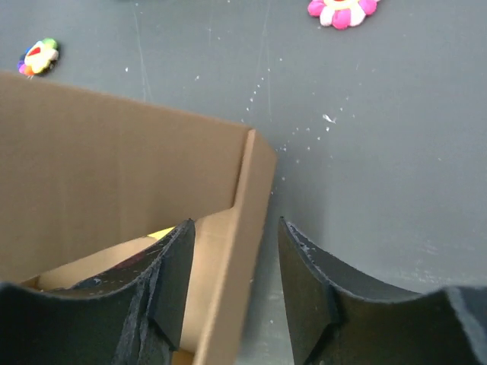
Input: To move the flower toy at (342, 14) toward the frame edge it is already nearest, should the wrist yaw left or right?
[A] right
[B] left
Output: [B]
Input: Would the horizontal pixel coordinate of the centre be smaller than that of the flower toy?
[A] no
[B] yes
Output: [B]
